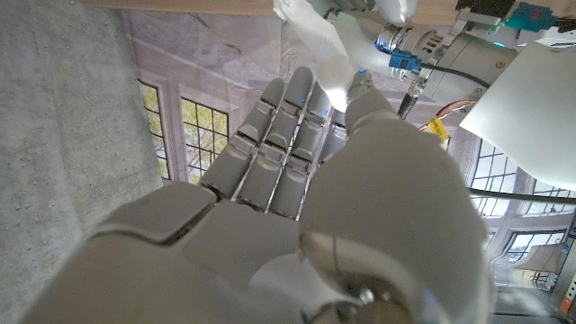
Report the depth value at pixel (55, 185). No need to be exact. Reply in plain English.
About 0.54 m.

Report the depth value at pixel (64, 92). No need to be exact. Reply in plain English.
About 0.55 m.

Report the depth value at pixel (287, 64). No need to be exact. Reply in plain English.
About 0.63 m.

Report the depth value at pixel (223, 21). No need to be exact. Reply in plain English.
About 0.61 m.

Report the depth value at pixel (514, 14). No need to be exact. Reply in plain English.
About 0.16 m.

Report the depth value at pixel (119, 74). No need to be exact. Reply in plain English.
About 0.71 m.

